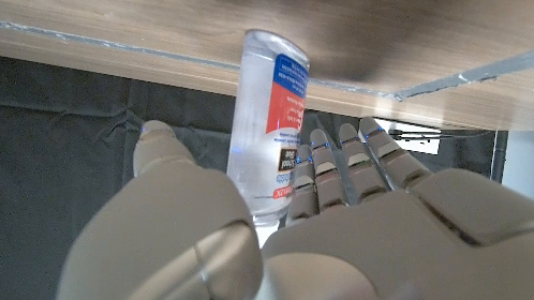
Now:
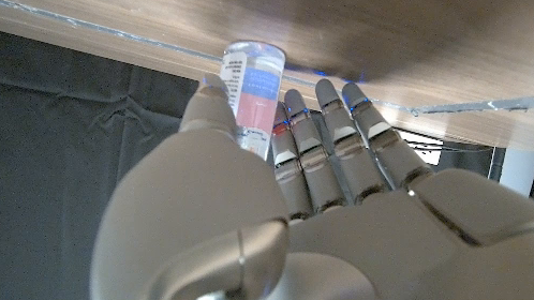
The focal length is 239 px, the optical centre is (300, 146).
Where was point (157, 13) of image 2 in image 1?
[127, 15]
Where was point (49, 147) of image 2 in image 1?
[57, 163]
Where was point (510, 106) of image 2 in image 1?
[480, 77]
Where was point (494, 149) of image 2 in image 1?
[496, 133]
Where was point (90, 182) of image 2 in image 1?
[96, 195]
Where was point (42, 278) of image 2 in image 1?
[55, 291]
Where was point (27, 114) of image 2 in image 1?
[34, 133]
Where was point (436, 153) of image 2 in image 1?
[435, 142]
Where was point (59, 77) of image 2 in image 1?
[63, 96]
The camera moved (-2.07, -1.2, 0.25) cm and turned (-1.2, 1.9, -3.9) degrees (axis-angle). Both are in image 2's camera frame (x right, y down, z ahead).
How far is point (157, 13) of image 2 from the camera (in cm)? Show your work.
In image 1: (127, 15)
Lens distortion: small, but non-square pixels can throw off triangulation
Depth ≈ 12.9 cm
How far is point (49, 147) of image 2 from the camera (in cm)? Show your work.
In image 1: (57, 163)
Lens distortion: small
Corrected for the turn = (57, 163) rotated by (1.2, -1.9, 3.9) degrees = (40, 141)
Shift in x = 40 − 49 = -9 px, too small to triangulate
Depth ≈ 45.2 cm
